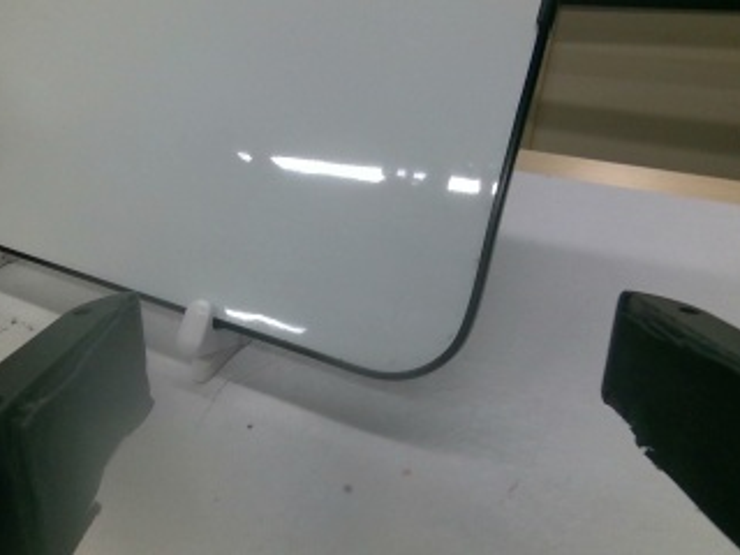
[request] For the spot at pixel (718, 220) and the spot at pixel (3, 285), whose distance to the camera is larger?
[reply] I think the spot at pixel (718, 220).
[request] How far is the clip @ (200, 336) from the spot at pixel (426, 100)? It may not be in the frame, in which case answer "None".
[reply] It comes to 128 mm.
